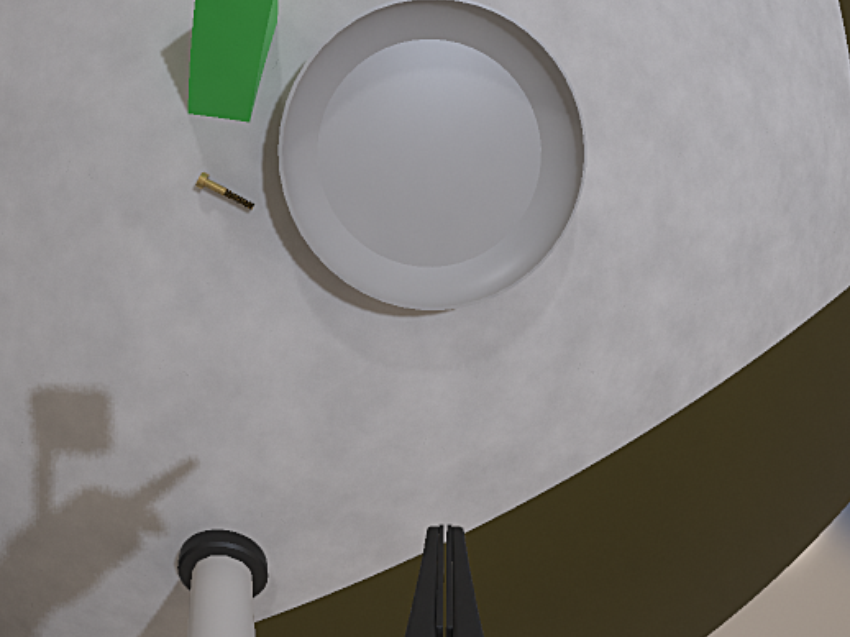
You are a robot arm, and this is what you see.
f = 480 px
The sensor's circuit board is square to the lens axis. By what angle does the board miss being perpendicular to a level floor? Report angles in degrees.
66

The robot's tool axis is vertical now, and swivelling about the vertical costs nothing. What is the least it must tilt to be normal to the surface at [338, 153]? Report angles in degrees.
0

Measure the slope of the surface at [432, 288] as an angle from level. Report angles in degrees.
40

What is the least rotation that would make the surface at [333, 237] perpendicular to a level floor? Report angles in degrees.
55

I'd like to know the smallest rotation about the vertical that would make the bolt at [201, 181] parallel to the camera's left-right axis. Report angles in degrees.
32

